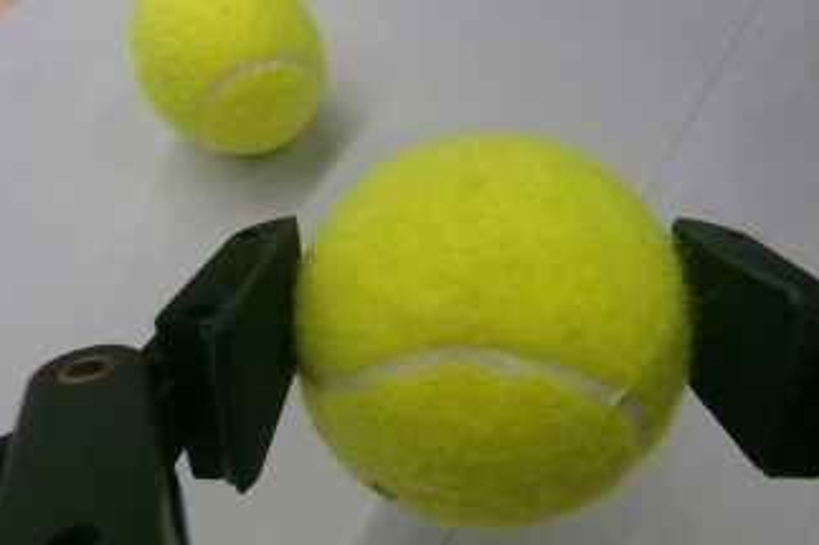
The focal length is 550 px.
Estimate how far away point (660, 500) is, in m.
0.170
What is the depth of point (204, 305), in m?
0.080
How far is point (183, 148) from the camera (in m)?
0.225
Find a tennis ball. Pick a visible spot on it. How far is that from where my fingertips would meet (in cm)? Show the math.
Where the fingertips would meet: at (472, 280), depth ≈ 10.8 cm
Tennis ball: at (490, 320), depth ≈ 8.0 cm
Ahead = object depth − fingertip depth = 8.0 − 10.8 = -2.8 cm
Right of the fingertips ≈ 0.1 cm
Down from the fingertips ≈ 0.7 cm
Straight-line distance = √(ahead² + right² + down²) = √((-2.8)² + 0.1² + 0.7²) = 2.9 cm
